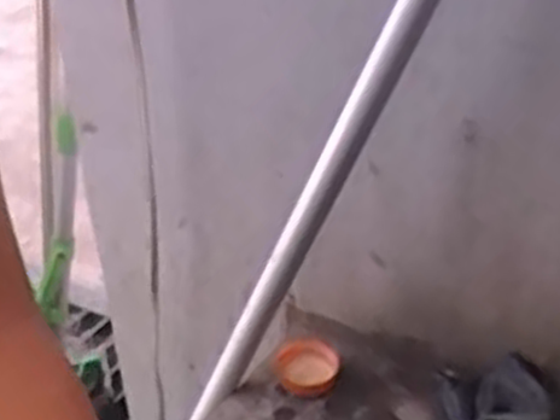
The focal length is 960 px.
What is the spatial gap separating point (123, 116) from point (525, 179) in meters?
0.365

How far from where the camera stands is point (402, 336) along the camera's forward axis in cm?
84.6

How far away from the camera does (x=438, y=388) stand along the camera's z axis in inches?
32.19

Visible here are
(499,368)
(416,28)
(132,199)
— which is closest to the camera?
(416,28)

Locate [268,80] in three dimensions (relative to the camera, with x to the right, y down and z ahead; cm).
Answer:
(-1.0, -10.8, 79.6)

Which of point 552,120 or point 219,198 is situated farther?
point 219,198

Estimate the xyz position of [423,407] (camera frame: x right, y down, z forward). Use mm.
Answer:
(121, 166, 810)

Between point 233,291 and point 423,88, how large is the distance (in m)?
0.313

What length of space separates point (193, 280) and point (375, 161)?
275 mm

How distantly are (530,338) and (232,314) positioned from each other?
303mm

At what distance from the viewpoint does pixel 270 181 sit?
84.4cm

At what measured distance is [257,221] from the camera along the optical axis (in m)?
0.865

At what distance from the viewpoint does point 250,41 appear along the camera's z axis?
0.786m

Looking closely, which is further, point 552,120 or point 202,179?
point 202,179

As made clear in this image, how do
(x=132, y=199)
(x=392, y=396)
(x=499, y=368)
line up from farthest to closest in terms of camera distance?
(x=132, y=199) → (x=392, y=396) → (x=499, y=368)

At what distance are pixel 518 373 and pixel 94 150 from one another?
0.457 meters

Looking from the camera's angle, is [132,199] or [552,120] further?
[132,199]

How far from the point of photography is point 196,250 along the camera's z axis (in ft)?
3.099

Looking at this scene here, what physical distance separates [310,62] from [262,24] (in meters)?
0.051

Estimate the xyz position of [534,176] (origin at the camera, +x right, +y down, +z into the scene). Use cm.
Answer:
(18.6, -2.4, 70.0)

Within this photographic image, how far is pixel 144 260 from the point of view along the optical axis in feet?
3.205

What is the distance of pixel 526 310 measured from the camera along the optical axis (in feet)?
2.498

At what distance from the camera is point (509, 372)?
748mm
